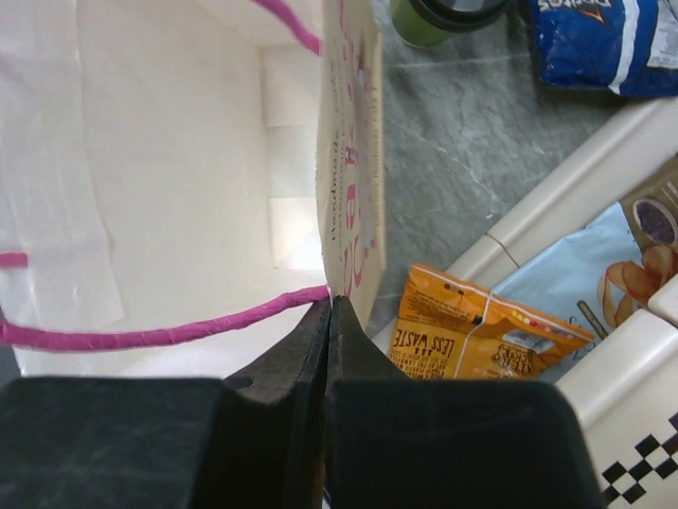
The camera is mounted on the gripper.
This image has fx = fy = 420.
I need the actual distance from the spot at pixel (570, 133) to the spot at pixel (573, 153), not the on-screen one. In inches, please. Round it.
Approximately 1 inch.
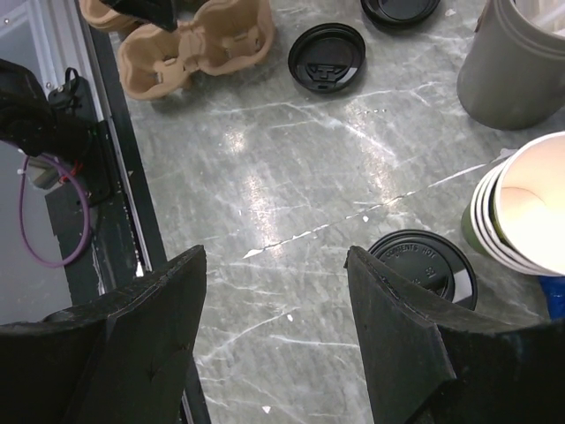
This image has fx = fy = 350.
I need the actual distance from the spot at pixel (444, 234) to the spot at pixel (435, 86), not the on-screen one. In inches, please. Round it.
Approximately 7 inches.
